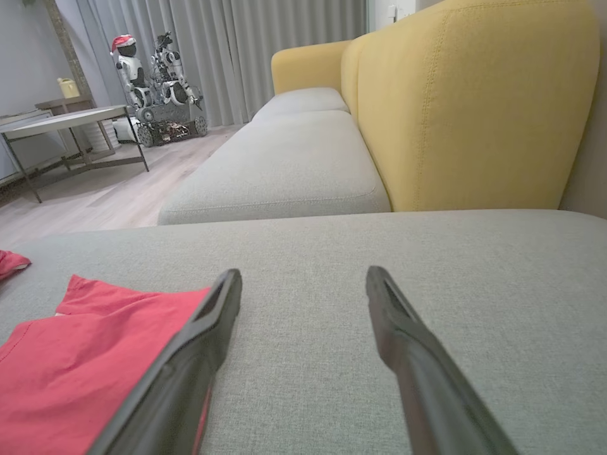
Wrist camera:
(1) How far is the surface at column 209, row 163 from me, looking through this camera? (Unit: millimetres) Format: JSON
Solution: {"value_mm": 957}
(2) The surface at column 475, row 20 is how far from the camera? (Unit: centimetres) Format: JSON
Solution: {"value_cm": 49.9}
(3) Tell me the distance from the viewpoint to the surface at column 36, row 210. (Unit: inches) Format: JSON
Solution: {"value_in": 73.9}
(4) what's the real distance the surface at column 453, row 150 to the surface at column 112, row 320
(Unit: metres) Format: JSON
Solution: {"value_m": 0.579}
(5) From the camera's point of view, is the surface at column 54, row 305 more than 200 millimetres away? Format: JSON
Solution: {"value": true}
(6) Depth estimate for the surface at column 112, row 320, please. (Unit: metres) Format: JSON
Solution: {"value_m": 0.274}
